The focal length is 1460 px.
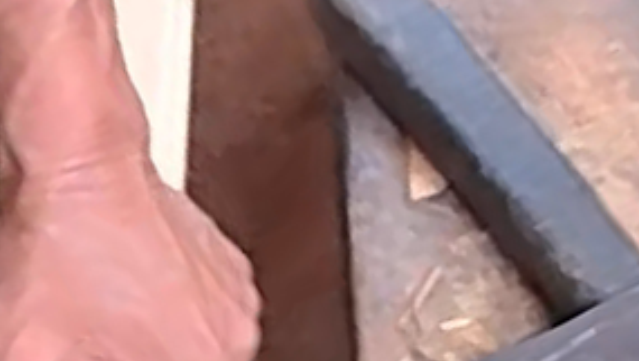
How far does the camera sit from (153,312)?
1.475ft

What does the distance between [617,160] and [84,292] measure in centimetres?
27.5

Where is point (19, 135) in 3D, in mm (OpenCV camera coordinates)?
(-94, -14, 451)

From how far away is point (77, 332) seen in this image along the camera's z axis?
0.437 m

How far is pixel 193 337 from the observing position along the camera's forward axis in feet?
1.490

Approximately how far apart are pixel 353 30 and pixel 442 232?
0.401 ft

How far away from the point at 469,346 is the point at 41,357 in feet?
0.548

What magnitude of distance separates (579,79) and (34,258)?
320 millimetres

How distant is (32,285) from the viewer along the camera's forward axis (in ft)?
1.431

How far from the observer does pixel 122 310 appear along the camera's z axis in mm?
445

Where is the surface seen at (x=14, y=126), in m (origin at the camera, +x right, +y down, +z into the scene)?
(-0.096, -0.017, 0.452)

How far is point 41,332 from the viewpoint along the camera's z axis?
1.420 feet

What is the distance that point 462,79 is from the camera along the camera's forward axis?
2.032ft

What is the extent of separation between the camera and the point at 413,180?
607 millimetres

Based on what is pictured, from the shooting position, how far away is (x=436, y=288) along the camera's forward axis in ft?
1.810

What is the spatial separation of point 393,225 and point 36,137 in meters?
0.183

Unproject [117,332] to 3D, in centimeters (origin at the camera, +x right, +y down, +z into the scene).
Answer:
(-6.2, 4.7, 44.2)

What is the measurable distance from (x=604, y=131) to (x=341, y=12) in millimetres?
129
